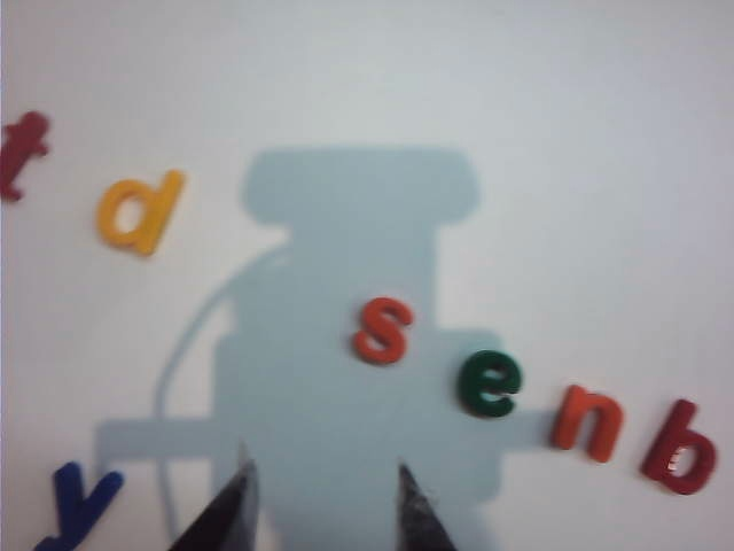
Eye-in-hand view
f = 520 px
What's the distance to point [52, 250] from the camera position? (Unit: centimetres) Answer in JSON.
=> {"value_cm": 18.9}
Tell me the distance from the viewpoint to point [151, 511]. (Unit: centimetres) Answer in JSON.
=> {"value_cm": 18.8}
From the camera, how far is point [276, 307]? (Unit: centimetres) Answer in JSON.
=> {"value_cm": 19.2}
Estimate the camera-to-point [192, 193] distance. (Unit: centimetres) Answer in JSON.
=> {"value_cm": 19.1}
